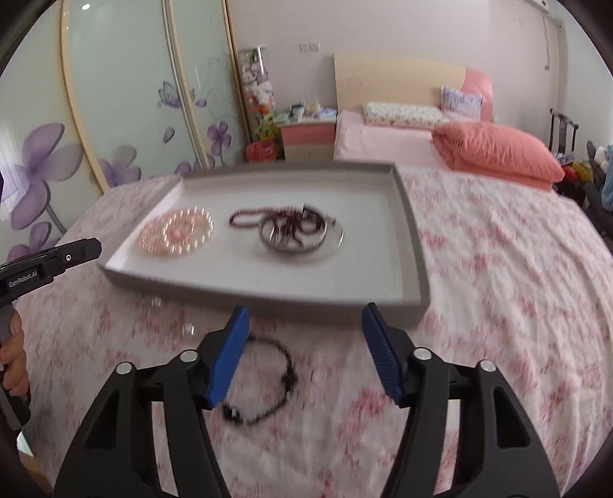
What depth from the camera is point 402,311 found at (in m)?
0.133

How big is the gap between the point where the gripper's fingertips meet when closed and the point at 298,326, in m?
0.041

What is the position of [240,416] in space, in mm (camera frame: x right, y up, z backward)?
(-41, -106, -118)

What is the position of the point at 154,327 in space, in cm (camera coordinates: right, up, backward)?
(-13.5, -7.0, -17.1)

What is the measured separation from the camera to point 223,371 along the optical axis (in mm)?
74

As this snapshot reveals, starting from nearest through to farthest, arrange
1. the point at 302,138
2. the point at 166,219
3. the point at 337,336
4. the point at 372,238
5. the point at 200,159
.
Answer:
the point at 337,336 → the point at 372,238 → the point at 166,219 → the point at 200,159 → the point at 302,138

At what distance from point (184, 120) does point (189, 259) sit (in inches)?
57.10

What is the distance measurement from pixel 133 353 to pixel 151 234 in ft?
0.493

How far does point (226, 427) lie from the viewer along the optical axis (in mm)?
112

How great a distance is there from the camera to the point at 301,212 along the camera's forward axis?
251 millimetres

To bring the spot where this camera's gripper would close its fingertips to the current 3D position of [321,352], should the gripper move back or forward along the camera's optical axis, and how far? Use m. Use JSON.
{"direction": "forward", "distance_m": 0.020}

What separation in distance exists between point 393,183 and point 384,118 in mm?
1489

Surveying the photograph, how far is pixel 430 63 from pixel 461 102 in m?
0.426

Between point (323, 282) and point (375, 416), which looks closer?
point (375, 416)

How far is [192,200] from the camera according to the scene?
1.055 feet

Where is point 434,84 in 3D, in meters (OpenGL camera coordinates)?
(1.105, 1.416, -1.437)

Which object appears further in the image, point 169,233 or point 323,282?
point 169,233

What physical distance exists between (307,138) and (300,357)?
1.888 meters

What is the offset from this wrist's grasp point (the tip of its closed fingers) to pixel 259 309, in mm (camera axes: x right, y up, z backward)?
(-34, -6, -29)

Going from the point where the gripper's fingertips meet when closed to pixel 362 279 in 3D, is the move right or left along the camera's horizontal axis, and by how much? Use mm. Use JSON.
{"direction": "right", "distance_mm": 45}

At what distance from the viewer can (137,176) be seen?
3.076 ft

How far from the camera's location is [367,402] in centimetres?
11.9

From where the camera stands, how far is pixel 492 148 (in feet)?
2.414

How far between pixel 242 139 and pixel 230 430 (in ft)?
7.505

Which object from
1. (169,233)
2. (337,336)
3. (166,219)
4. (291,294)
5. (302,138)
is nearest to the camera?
(337,336)

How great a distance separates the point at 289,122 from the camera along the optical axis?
171.0cm

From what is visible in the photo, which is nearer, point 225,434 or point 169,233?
point 225,434
